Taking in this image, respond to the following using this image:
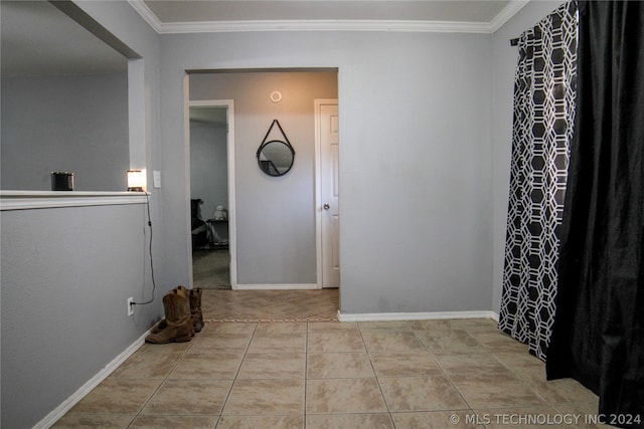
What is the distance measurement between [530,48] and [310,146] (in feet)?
7.20

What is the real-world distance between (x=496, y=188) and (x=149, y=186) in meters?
2.76

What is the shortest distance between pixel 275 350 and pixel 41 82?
13.5 feet

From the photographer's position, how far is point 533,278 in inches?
84.3

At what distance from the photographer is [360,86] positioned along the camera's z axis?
2.69 metres

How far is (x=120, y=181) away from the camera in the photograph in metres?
3.78

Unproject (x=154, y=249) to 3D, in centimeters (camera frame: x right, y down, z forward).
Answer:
(-130, 27, 255)

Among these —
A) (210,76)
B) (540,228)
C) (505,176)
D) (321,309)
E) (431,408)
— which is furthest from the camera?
(210,76)

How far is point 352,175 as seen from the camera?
2.72m

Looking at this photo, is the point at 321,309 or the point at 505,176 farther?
the point at 321,309

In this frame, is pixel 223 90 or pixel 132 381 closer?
pixel 132 381

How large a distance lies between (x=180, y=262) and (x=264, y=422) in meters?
1.59

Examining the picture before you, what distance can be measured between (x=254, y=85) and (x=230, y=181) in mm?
1100

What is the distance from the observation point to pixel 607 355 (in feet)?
4.87

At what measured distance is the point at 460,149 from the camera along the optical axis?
274 cm

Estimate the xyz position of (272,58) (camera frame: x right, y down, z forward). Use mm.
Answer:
(-405, -1269, 2680)

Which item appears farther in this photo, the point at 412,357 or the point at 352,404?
the point at 412,357

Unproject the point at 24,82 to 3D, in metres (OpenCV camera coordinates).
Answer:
(-3.44, -1.53, 3.81)

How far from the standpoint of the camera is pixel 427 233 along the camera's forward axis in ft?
9.04

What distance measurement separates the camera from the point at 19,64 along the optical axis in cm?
346

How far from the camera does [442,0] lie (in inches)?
93.0

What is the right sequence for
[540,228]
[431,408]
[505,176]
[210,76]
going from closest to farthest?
1. [431,408]
2. [540,228]
3. [505,176]
4. [210,76]

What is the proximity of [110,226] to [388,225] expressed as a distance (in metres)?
1.99
